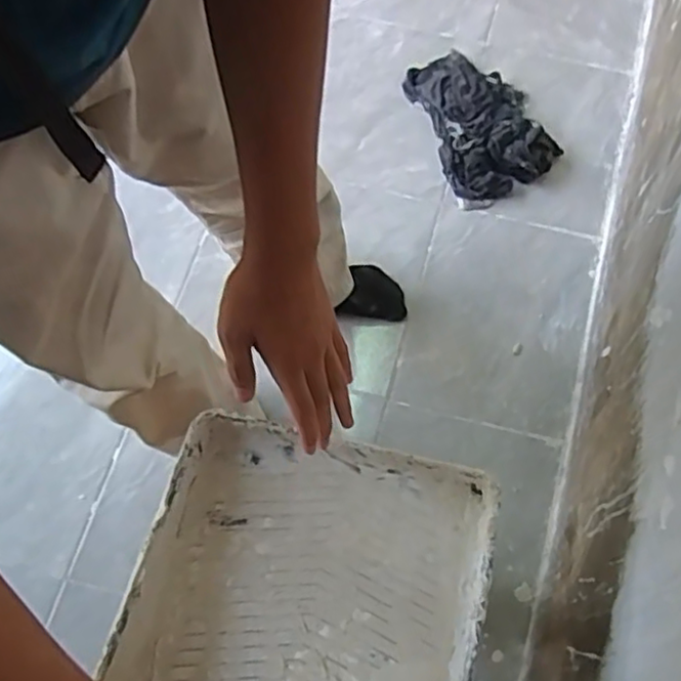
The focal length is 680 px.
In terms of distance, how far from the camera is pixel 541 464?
1.04 metres

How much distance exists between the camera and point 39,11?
46.9 centimetres

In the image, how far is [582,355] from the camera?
111.4 cm

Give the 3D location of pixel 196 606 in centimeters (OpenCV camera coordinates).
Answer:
(-12.0, 22.3, 55.7)

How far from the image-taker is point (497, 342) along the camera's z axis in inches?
45.29

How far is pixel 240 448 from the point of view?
0.61m

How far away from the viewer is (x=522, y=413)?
108.7 centimetres

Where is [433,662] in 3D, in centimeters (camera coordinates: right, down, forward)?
(7.6, 26.6, 52.6)

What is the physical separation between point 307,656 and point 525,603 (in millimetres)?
533

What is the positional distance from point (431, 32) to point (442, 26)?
3.0cm

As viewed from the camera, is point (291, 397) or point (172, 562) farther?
point (172, 562)

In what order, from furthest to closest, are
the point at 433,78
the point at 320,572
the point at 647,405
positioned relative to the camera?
1. the point at 433,78
2. the point at 647,405
3. the point at 320,572

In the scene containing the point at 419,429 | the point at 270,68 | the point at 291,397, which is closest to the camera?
the point at 270,68

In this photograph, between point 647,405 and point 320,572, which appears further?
point 647,405

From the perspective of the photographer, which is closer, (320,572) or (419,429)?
(320,572)

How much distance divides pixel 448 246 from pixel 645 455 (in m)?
0.69

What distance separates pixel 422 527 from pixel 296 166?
32.0 centimetres

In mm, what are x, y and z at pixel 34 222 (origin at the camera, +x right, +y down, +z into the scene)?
(-231, -86, 562)

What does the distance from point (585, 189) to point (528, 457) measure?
53.3cm

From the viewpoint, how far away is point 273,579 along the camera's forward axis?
0.56 meters

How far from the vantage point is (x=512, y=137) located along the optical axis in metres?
1.25

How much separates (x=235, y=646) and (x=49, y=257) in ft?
1.16

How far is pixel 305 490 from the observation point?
593 mm
